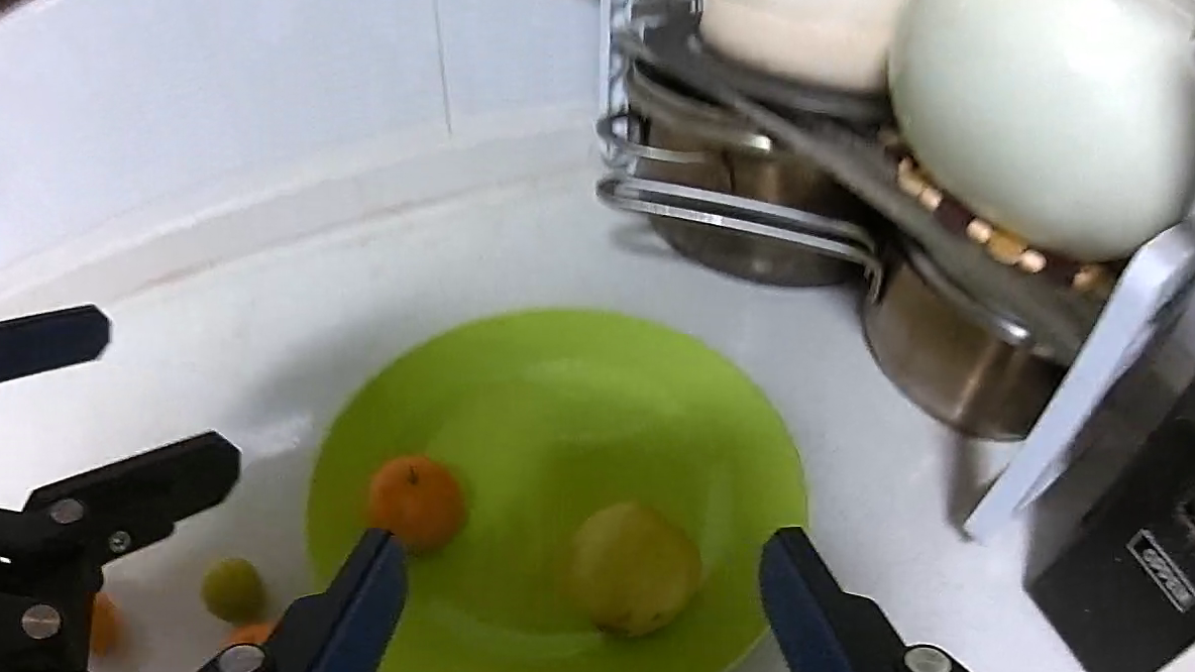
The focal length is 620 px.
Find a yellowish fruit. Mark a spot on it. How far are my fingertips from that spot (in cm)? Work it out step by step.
Where the fingertips would meet: pixel (590, 536), depth ≈ 12.9 cm
Yellowish fruit: pixel (633, 571), depth ≈ 20.2 cm
Forward = object depth - fingertip depth = 20.2 - 12.9 = 7.3 cm
Right of the fingertips ≈ 1.5 cm
Down from the fingertips ≈ 3.3 cm
Distance = √(forward² + right² + down²) = √(7.3² + 1.5² + 3.3²) = 8.2 cm
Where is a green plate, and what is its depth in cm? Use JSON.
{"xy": [560, 417], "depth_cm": 30.5}
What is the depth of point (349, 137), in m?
0.417
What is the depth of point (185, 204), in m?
0.385
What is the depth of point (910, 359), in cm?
30.6
